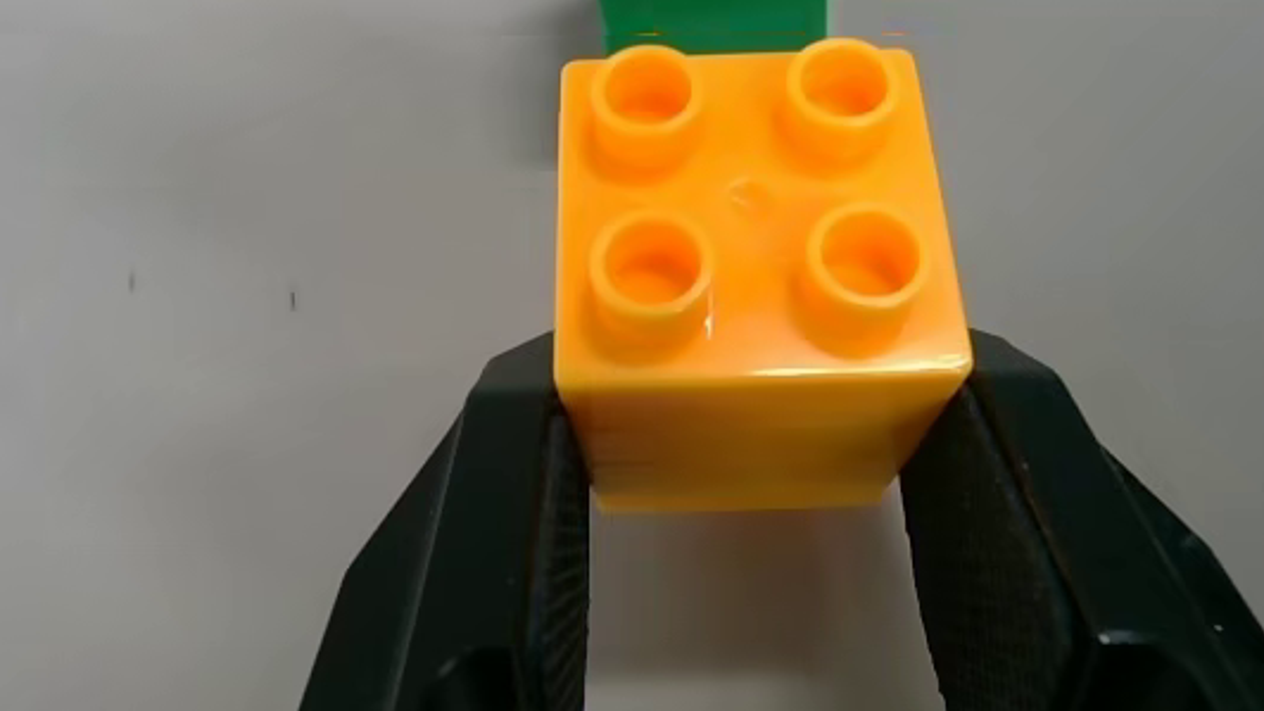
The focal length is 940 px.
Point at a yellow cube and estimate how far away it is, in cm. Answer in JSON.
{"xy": [761, 343], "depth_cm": 7.5}
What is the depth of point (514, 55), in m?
0.154
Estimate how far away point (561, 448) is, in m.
0.074
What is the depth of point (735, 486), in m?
0.091
